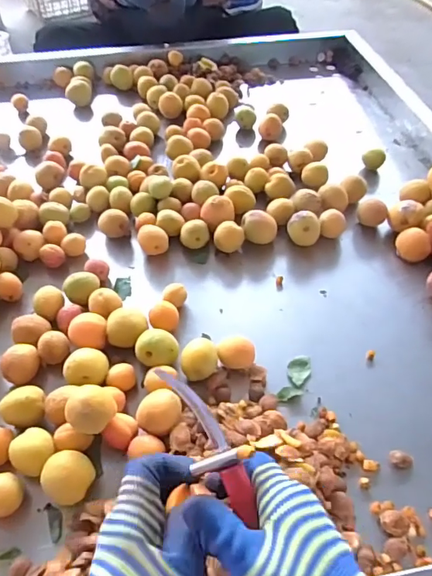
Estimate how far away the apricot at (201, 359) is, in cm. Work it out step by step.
Edges: (199, 337), (199, 381)
True size ≈ 4.9 cm
Size in the image = 381 − 337 = 44 px
Focal length ≈ 450 px
Depth = focal length × true size / size in the image = 450 × 4.9 / 44 = 50.1 cm
